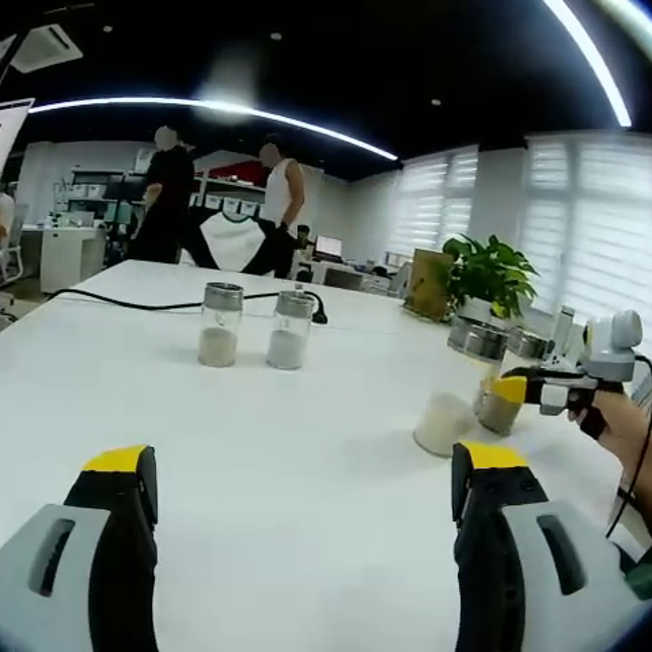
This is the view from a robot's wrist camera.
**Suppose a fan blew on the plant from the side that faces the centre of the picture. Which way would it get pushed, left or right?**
Right

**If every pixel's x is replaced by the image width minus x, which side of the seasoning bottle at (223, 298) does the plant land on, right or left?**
Left

